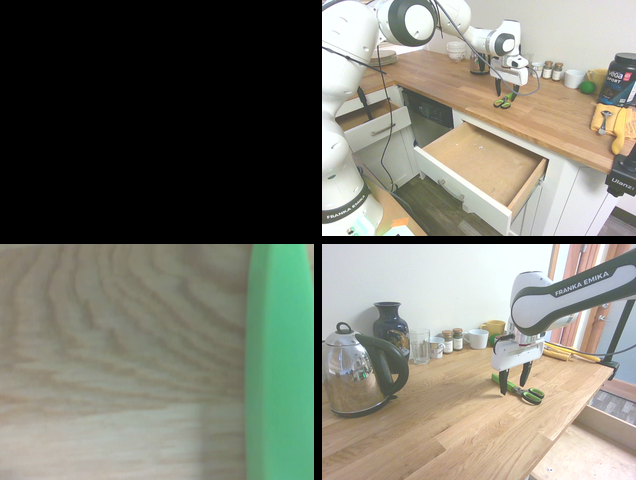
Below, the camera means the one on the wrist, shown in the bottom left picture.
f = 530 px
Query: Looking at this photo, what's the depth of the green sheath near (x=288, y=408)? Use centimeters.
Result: 12.9 cm
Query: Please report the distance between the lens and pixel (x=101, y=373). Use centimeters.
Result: 15.1 cm
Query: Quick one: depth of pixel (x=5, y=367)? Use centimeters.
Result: 15.1 cm
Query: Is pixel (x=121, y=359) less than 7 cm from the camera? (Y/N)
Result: N
